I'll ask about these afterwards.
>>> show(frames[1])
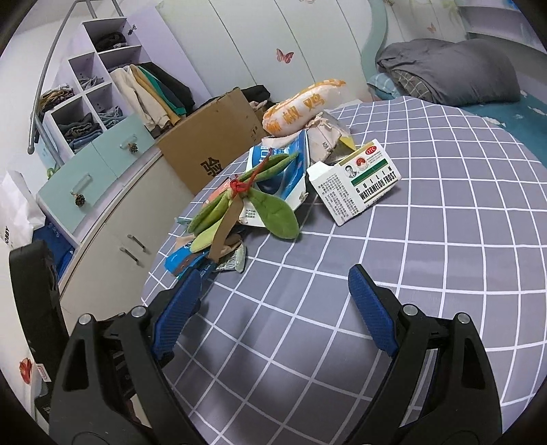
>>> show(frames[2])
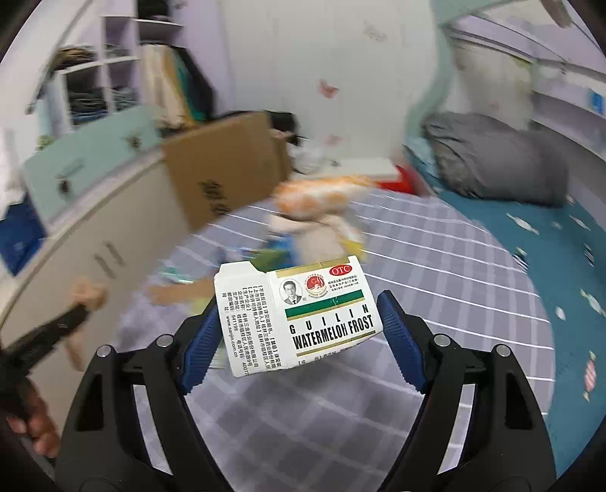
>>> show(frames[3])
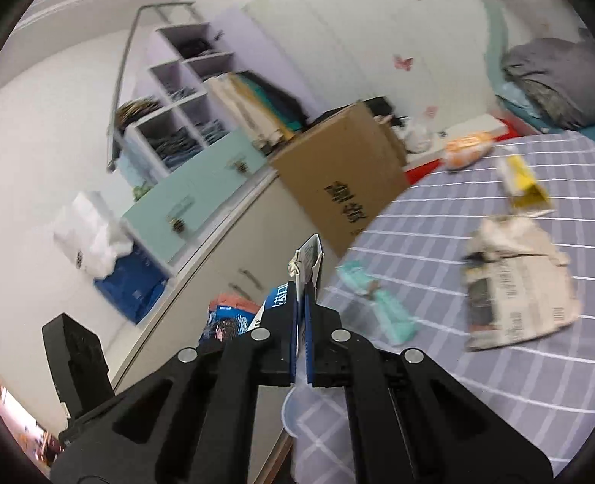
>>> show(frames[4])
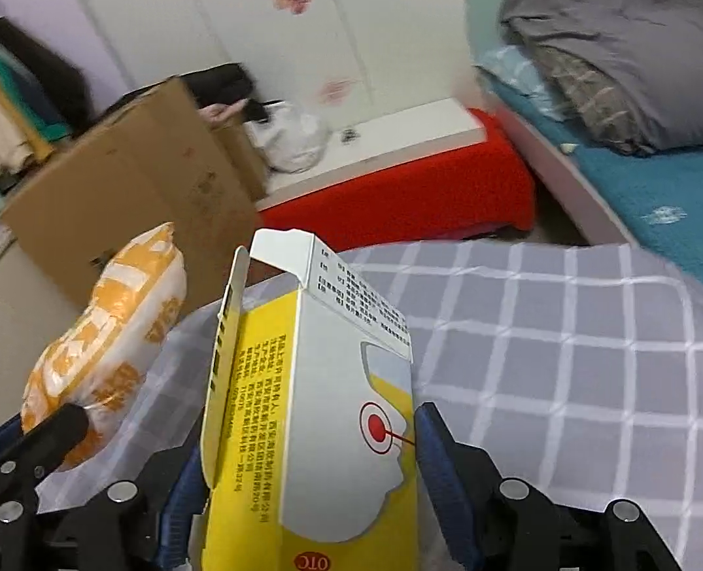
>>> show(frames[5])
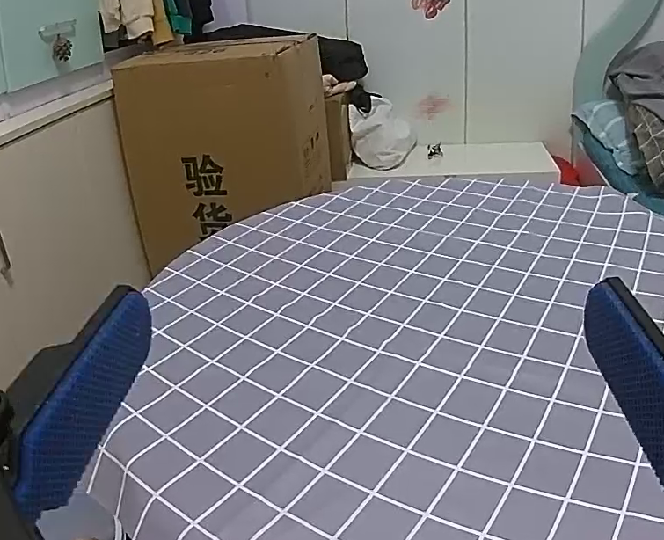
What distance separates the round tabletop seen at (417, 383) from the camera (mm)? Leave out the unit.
376
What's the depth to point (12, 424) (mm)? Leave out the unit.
73
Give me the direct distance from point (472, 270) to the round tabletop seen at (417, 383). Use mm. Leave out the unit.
163
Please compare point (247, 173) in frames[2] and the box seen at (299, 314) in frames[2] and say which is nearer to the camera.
box seen at (299, 314) in frames[2]
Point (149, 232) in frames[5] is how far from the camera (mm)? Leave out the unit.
1352
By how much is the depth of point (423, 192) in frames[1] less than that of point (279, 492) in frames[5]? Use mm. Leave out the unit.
142
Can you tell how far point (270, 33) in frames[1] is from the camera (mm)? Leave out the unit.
1069
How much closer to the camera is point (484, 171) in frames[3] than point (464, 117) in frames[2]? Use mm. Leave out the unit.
779
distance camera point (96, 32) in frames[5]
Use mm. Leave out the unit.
1205
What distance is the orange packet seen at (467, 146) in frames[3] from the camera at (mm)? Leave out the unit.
282
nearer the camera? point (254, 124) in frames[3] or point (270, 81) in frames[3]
point (254, 124) in frames[3]
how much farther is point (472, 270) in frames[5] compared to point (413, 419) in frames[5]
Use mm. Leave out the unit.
152
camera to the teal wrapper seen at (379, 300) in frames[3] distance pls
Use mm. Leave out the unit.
255
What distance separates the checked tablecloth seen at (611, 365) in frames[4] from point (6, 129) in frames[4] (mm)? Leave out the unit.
1228
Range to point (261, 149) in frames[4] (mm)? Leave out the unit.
1128
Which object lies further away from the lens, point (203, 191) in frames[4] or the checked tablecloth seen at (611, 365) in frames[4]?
point (203, 191) in frames[4]
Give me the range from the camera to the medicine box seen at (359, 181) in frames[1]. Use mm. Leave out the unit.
177
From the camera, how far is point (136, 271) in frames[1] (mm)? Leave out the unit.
704
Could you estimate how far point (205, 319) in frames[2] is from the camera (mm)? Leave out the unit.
85
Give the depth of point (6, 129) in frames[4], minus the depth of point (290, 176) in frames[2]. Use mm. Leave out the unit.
-673
